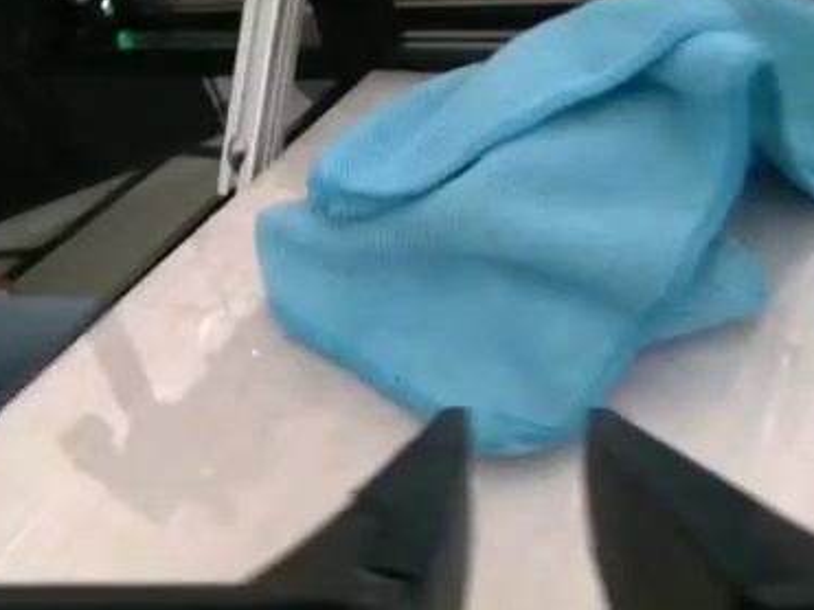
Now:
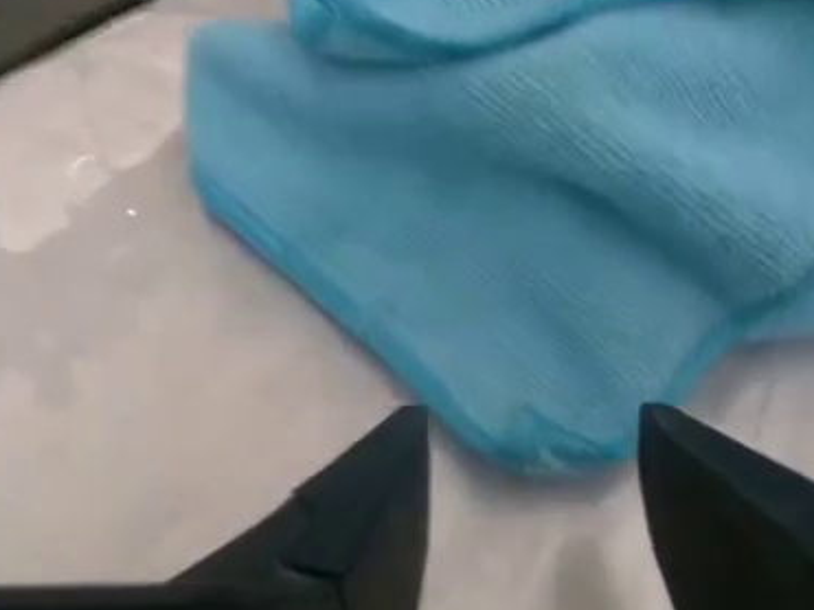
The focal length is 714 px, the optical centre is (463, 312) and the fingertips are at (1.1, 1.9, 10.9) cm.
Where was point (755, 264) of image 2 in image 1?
[637, 284]
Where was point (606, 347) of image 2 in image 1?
[550, 363]
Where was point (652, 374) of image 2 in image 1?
[584, 375]
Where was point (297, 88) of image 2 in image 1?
[325, 239]
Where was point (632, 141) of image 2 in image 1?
[535, 224]
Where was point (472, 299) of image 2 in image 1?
[458, 351]
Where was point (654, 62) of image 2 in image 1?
[539, 169]
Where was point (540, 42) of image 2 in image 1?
[462, 176]
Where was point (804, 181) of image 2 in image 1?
[664, 219]
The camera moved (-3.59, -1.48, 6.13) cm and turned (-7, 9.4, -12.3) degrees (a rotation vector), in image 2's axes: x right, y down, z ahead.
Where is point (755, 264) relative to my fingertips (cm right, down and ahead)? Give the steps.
Match in image 1: (637, 284)
Lens distortion: small
With the camera's turn undone = (637, 284) rotated by (7, -9.4, 12.3) degrees = (530, 223)
Parallax in x = 530 − 755 = -225 px
Pixels from centre = 530 − 463 = 67 px
Depth = (focal length × move right − pixels from centre × move ahead) / parallax = (714 × (-3.59) − 67 × 6.13) / (-225) = (-2563.26 − 410.71) / (-225) = -2973.97 / (-225) = 13.2 cm
Right of the camera = (x − centre x) × depth / focal length = (755 − 463) × 13.2 / 714 = 5.4 cm
Down from the camera = (y − centre y) × depth / focal length = (264 − 312) × 13.2 / 714 = -0.9 cm
From the fingertips = (right, down, depth) − fingertips = (5.4, -0.9, 13.2) − (1.1, 1.9, 10.9) = (4.3, -2.8, 2.3) cm
Is that point where the fingertips would close? no
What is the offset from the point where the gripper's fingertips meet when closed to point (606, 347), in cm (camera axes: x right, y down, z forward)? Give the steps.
Match in image 1: (550, 363)
Lens distortion: small
With the camera's turn undone = (550, 363) rotated by (7, -9.4, 12.3) degrees = (430, 281)
Parallax in x = 430 − 606 = -176 px
Pixels from centre = 430 − 463 = -33 px
Depth = (focal length × move right − pixels from centre × move ahead) / parallax = (714 × (-3.59) − (-33) × 6.13) / (-176) = (-2563.26 − (-202.29)) / (-176) = -2360.97 / (-176) = 13.4 cm
Right of the camera = (x − centre x) × depth / focal length = (606 − 463) × 13.4 / 714 = 2.7 cm
Down from the camera = (y − centre y) × depth / focal length = (347 − 312) × 13.4 / 714 = 0.7 cm
From the fingertips = (right, down, depth) − fingertips = (2.7, 0.7, 13.4) − (1.1, 1.9, 10.9) = (1.6, -1.2, 2.5) cm
Is that point where the fingertips would close? no
